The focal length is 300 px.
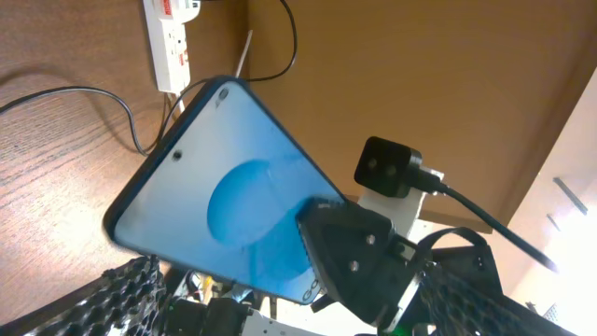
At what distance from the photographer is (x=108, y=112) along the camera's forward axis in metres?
0.367

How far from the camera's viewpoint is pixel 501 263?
2.843 meters

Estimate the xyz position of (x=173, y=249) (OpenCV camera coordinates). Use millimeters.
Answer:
(-50, 33, 121)

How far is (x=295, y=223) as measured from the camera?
0.172 meters

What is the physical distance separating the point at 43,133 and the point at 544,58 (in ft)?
2.903

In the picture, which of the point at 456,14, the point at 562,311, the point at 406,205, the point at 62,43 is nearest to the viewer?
the point at 406,205

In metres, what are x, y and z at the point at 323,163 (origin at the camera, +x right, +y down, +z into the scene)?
(0.073, -0.014, 0.915)

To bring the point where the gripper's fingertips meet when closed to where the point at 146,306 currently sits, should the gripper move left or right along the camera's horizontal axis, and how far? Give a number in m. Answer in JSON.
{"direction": "left", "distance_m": 0.045}

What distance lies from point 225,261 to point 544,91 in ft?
2.730

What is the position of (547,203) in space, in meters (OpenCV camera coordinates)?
(2.047, 0.292, 2.472)

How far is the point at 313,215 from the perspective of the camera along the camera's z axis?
0.572 feet

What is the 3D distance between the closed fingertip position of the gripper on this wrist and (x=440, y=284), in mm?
42

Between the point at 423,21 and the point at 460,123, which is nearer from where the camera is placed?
the point at 423,21

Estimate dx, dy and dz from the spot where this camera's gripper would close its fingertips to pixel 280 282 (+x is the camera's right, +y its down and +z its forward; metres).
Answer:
(-0.010, 0.034, 0.085)

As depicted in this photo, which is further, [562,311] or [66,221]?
[562,311]

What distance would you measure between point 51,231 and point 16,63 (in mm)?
167

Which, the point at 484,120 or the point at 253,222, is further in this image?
the point at 484,120

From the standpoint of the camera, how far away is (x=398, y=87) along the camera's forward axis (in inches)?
29.58

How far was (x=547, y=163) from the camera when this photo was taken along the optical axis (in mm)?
2310

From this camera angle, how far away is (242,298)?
0.526 m

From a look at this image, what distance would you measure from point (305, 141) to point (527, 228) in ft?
8.831

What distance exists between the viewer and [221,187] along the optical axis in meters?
0.127

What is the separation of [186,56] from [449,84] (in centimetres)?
59.2

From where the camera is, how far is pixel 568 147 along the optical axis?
2.212 m

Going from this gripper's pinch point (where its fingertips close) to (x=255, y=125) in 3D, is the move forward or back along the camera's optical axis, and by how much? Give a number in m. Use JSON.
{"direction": "forward", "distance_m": 0.033}

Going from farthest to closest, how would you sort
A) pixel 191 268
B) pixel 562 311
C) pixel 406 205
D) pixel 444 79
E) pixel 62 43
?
pixel 562 311
pixel 444 79
pixel 62 43
pixel 406 205
pixel 191 268

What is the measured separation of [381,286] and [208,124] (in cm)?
16.5
